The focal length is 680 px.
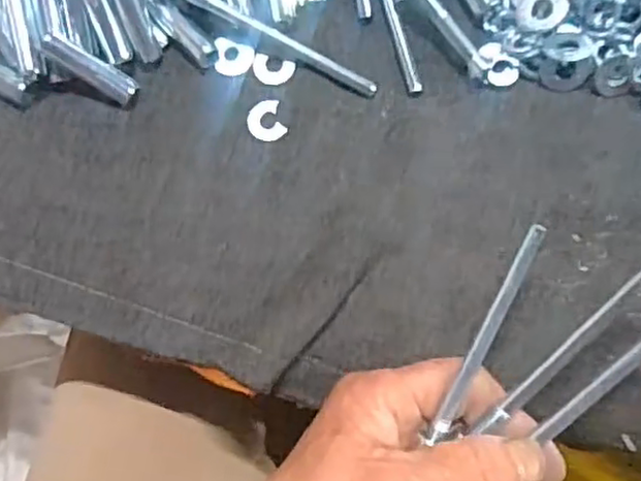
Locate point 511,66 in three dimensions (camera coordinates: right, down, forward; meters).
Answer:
(0.079, -0.074, 0.297)

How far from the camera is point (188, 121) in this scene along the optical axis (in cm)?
29.5

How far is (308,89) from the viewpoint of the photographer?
0.298 meters

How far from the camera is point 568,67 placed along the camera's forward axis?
0.964 feet

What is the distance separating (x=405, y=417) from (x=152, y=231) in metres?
0.125

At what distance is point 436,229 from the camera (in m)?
0.290

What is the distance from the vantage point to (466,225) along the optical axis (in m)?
0.291

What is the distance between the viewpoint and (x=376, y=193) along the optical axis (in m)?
0.284

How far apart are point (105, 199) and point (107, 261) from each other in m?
0.027

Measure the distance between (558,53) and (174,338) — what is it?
0.198 m

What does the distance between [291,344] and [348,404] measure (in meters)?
0.033

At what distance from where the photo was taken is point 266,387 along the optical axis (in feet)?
0.885

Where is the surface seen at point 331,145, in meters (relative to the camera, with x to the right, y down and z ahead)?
(0.004, -0.041, 0.295)

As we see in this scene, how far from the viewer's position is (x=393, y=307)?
282 mm

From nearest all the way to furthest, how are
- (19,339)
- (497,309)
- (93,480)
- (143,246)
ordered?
1. (497,309)
2. (143,246)
3. (93,480)
4. (19,339)

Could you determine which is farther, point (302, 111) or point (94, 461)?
point (94, 461)

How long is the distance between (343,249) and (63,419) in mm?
204

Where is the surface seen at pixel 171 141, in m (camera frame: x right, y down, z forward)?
(-0.066, -0.044, 0.294)

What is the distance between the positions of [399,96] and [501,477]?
0.156 m

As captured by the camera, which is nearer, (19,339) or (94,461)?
(94,461)

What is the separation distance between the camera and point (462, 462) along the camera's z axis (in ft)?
0.778

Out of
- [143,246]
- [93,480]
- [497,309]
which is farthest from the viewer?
[93,480]

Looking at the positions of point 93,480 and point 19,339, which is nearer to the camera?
point 93,480
